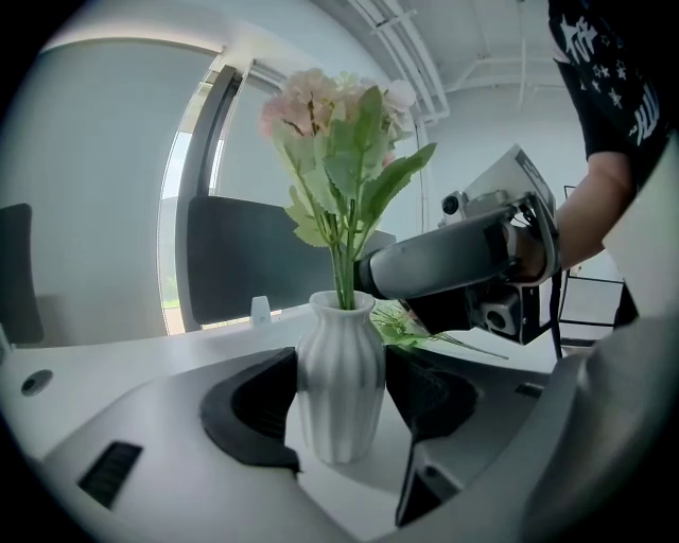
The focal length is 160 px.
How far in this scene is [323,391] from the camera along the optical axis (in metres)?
0.068

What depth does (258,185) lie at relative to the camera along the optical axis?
51.5 cm

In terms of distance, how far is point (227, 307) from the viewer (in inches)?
10.71

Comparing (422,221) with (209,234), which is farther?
(422,221)

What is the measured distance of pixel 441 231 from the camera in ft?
0.235

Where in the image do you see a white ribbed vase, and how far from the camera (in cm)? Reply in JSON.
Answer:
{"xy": [340, 381], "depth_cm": 6.5}

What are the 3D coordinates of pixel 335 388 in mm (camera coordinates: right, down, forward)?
(-2, 55, 66)

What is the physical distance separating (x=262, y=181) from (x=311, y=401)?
669mm

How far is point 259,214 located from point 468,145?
2552 millimetres

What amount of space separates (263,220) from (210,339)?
25.5 cm

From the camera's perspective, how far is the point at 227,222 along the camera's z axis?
0.842 ft

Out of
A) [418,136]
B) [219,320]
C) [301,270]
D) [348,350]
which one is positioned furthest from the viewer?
[418,136]

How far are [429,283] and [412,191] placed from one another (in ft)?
5.051

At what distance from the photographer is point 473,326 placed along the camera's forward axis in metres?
0.123

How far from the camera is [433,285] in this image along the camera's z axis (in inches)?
2.90

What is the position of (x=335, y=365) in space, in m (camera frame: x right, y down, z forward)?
(-0.002, 0.042, 0.067)

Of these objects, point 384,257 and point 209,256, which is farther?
point 209,256

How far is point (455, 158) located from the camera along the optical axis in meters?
1.509
